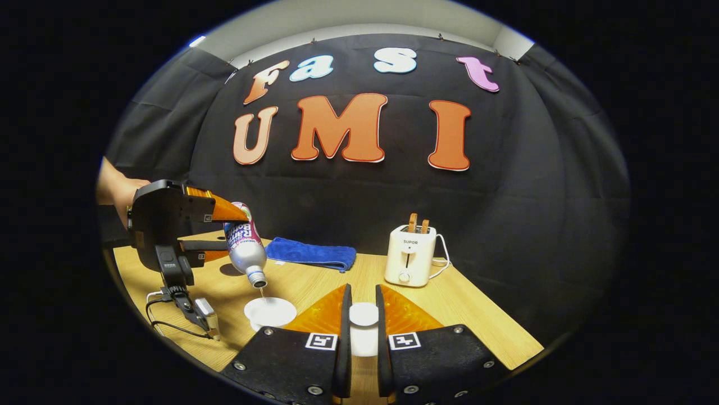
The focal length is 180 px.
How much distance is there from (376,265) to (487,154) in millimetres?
608

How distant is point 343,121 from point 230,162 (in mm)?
622

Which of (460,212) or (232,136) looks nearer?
(460,212)

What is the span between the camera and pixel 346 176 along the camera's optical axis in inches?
25.37

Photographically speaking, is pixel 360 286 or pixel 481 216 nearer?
pixel 360 286

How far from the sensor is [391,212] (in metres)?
0.637

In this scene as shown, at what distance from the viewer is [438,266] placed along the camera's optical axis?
565mm

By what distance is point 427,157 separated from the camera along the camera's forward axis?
56.9 cm

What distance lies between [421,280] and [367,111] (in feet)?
2.170

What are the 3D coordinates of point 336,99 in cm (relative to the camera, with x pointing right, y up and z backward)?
(-9.9, 49.9, -60.5)

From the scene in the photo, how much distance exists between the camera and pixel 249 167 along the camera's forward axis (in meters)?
0.700

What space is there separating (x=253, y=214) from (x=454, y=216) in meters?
0.853

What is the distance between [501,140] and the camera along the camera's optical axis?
466mm

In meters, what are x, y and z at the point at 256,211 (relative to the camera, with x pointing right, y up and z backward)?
(-0.482, -0.024, -0.729)

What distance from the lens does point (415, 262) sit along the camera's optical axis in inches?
16.47

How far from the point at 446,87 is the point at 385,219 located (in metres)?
0.657

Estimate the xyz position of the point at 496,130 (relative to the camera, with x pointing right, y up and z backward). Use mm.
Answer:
(503, 322, -467)

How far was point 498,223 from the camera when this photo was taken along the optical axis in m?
0.515

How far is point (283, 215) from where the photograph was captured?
0.716 meters

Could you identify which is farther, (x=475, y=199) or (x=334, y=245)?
(x=334, y=245)

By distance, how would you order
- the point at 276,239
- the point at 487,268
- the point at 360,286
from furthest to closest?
the point at 276,239 → the point at 487,268 → the point at 360,286

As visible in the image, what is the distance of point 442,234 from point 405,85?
2.207 feet

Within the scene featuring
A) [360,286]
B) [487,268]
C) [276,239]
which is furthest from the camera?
[276,239]
